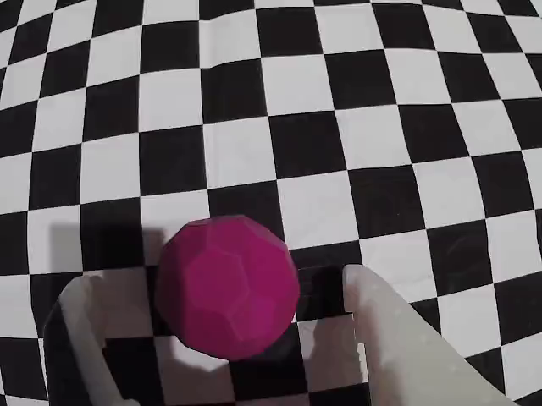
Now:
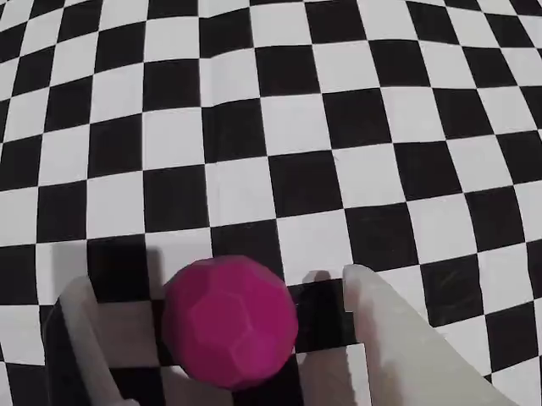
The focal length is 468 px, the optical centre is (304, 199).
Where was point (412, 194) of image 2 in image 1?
[417, 157]
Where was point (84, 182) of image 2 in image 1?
[79, 145]
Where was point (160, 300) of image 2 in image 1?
[154, 266]
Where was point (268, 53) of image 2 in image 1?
[270, 15]
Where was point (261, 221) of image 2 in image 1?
[260, 182]
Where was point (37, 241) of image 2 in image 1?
[30, 208]
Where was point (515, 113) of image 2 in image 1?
[521, 79]
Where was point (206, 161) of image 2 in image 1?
[204, 122]
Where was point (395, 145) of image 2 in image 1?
[399, 106]
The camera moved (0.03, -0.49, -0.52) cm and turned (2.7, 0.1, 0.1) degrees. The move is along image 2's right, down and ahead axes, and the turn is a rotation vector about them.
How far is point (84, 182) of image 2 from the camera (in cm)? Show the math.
In image 1: (79, 145)
Lens distortion: too large to triangulate
Depth ≈ 13.3 cm
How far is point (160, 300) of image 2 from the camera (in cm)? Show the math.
In image 1: (154, 266)
Lens distortion: too large to triangulate
Depth ≈ 12.5 cm
